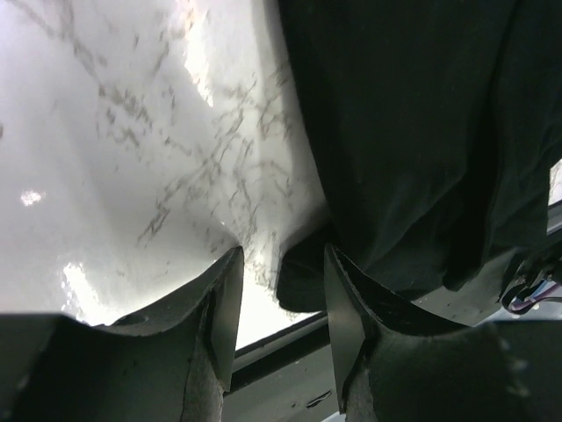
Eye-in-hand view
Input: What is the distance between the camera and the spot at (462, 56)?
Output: 14.7 cm
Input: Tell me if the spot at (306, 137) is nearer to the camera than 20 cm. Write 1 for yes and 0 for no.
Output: 1
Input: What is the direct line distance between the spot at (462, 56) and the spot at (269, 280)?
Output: 13.4 cm
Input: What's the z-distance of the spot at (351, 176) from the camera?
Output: 12.8 cm
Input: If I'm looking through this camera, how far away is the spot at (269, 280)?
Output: 17.3 cm
